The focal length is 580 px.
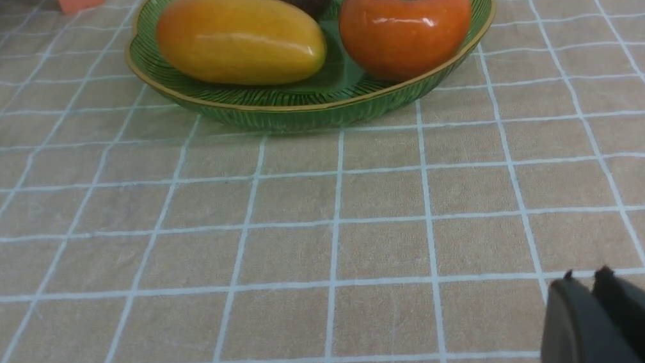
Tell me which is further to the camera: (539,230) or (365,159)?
(365,159)

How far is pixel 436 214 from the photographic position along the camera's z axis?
0.973 ft

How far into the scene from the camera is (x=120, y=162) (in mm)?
363

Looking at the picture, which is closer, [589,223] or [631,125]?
[589,223]

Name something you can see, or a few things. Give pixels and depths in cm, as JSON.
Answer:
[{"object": "plate", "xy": [297, 111], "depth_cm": 31.5}]

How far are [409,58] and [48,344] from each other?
0.250 m

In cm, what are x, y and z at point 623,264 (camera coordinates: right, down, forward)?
(13.7, 3.8, 25.8)

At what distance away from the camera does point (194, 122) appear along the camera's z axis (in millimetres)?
386

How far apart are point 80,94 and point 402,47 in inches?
9.23

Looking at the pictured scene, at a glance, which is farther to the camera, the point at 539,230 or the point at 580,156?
the point at 580,156

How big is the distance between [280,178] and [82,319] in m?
0.122

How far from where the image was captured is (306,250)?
29.1cm

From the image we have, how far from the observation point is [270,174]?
0.338 m

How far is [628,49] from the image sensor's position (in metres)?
0.384

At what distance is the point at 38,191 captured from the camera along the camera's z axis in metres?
0.354

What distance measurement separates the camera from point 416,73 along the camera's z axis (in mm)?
369

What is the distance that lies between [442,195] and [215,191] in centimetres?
12.7

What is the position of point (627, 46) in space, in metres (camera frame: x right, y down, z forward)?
(0.209, -0.093, 0.387)
